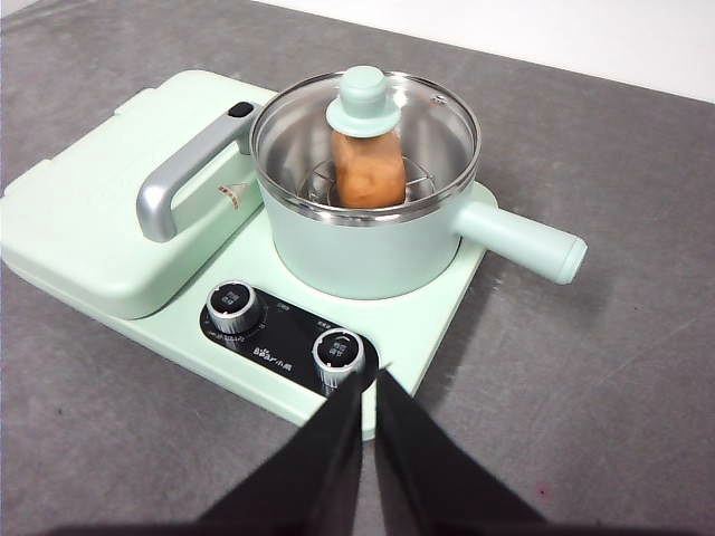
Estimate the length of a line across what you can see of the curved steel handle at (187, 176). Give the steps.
Actual size ~ 13.1 cm
Opposite edges: (142, 228), (251, 103)
Apparent size = sqrt((251 - 142)**2 + (228 - 103)**2) = 166 px
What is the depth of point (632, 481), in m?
0.34
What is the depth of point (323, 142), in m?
0.40
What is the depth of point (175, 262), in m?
0.36
